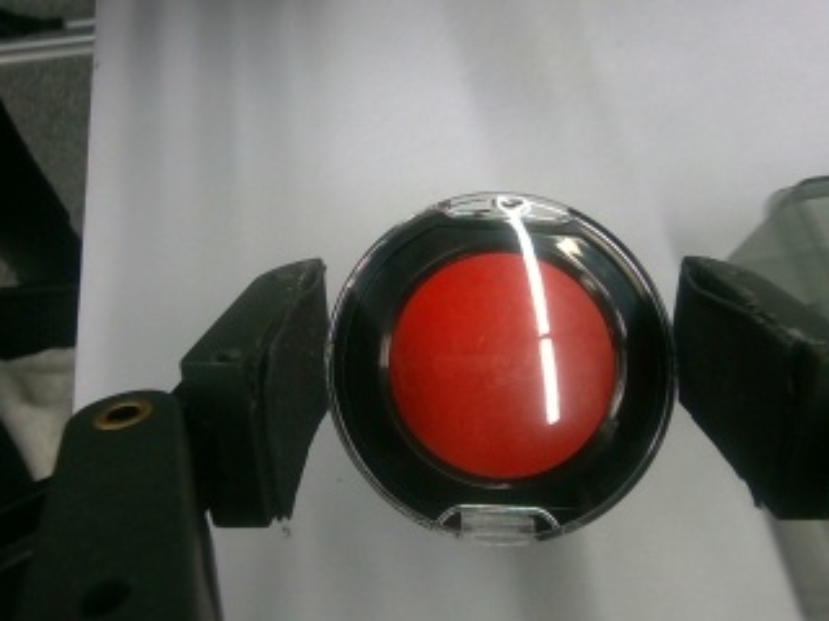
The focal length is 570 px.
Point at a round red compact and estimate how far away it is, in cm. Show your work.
Position in the image: (501, 353)
Endpoints: (502, 195), (502, 542)
Span in the image = 542 - 195 = 347 px
Actual span ≈ 5.3 cm
Depth = focal length · actual span / span in the image = 570 · 5.3 / 347 = 8.7 cm
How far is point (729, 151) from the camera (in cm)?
18.9
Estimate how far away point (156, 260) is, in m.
0.167
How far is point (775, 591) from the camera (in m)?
0.139
